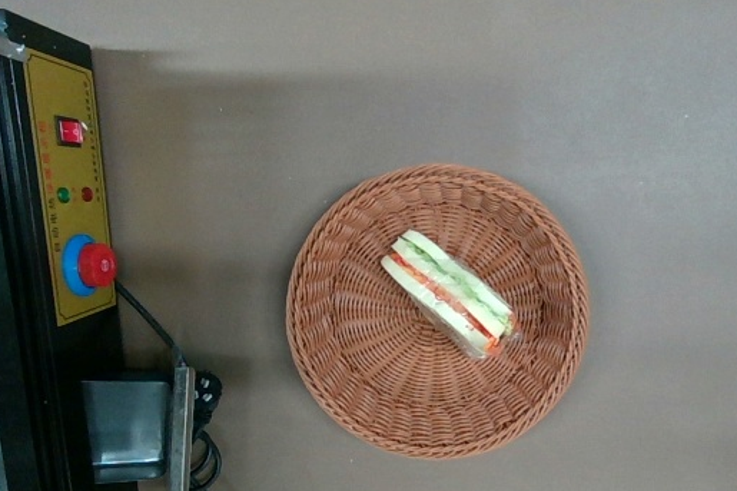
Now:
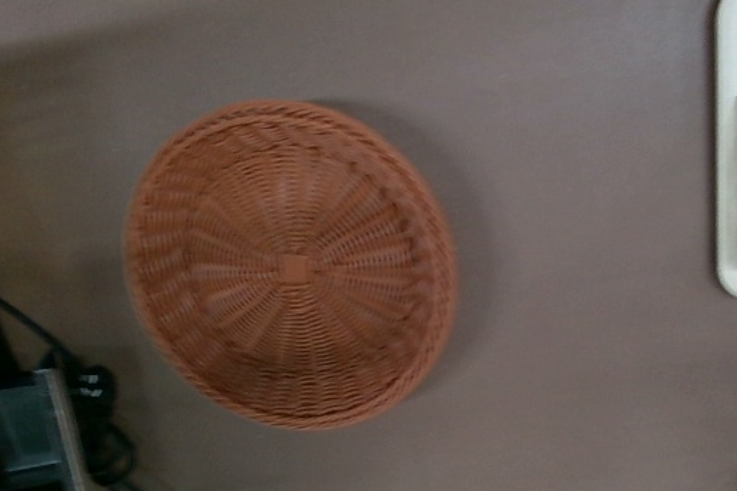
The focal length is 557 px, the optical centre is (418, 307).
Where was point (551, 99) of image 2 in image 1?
[675, 208]
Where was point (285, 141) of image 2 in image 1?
[457, 200]
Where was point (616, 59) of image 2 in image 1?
[730, 187]
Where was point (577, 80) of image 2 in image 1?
[698, 197]
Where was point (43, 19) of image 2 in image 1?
[258, 58]
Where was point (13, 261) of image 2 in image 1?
[154, 260]
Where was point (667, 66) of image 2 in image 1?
out of view
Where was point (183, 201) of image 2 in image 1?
[351, 235]
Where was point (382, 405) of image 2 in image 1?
[496, 444]
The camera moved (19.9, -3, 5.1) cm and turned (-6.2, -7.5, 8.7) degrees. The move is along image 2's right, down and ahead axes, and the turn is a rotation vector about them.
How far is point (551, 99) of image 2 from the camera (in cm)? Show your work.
In image 1: (675, 208)
Lens distortion: small
With the camera's turn undone = (675, 208) rotated by (6.2, 7.5, -8.7) degrees = (754, 87)
Parallax in x = 754 − 551 = 203 px
Pixels from centre = 754 − 418 = 336 px
Depth = (focal length × move right − pixels from centre × move ahead) ÷ parallax = (557 × 19.9 − 336 × 5.1) ÷ 203 = (11084.3 − 1713.6) ÷ 203 = 9370.7 ÷ 203 = 46.2 cm
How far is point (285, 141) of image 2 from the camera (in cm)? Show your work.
In image 1: (457, 200)
Lens distortion: small
With the camera's turn undone = (457, 200) rotated by (6.2, 7.5, -8.7) degrees = (511, 123)
Parallax in x = 511 − 285 = 226 px
Pixels from centre = 511 − 418 = 93 px
Depth = (focal length × move right − pixels from centre × move ahead) ÷ parallax = (557 × 19.9 − 93 × 5.1) ÷ 226 = (11084.3 − 474.3) ÷ 226 = 10610 ÷ 226 = 46.9 cm
